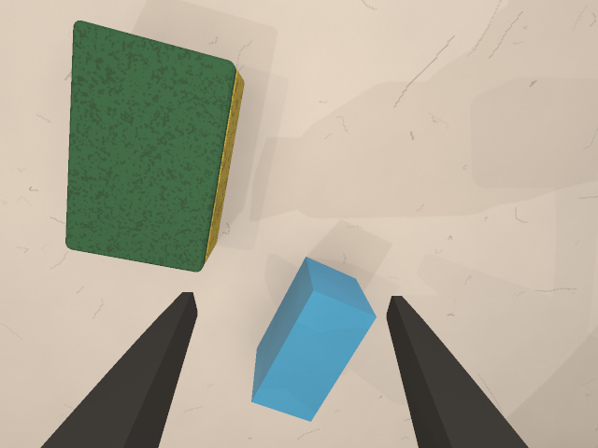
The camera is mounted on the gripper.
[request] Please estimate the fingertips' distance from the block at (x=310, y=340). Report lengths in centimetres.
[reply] 3.0
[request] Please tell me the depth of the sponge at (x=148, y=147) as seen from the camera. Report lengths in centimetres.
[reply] 11.8
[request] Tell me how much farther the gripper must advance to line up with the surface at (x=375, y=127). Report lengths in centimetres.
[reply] 7.3
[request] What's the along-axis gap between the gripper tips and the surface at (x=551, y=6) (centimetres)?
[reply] 9.5
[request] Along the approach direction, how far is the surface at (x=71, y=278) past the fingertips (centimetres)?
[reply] 3.8
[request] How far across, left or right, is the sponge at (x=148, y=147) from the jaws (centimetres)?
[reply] left by 5.5
